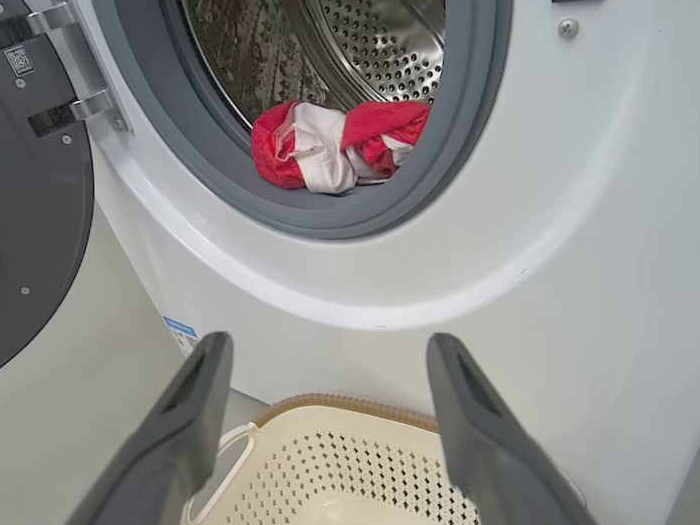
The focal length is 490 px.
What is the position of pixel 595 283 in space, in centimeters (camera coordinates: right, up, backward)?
(13.7, -1.3, -28.4)

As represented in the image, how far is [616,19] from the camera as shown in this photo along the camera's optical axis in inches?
9.01

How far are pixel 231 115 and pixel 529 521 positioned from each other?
0.496 m

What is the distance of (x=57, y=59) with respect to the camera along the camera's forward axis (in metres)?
0.427

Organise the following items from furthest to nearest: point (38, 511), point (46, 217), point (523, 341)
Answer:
point (38, 511)
point (46, 217)
point (523, 341)

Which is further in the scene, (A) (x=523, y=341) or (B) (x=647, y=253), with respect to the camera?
(A) (x=523, y=341)

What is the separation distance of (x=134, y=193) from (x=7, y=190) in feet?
0.387

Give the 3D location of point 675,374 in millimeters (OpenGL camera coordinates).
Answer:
(188, -65, -289)

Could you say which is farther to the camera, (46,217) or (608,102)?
(46,217)

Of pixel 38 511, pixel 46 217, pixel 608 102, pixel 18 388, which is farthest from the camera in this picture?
pixel 18 388

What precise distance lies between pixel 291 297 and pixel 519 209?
242mm

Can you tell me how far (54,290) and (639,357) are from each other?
1.635 feet

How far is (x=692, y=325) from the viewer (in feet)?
0.878

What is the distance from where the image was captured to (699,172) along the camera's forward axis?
22.9cm

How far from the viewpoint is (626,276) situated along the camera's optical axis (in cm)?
27.3

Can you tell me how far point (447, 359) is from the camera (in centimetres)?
9.6

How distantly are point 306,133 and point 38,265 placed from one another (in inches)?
11.23

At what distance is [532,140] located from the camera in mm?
280

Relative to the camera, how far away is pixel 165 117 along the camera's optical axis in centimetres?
44.4

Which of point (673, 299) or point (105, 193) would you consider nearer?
point (673, 299)

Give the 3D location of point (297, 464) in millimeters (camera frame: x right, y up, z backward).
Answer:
(-57, -218, -509)

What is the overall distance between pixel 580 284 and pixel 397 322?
0.488 feet

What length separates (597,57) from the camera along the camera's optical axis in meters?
0.241
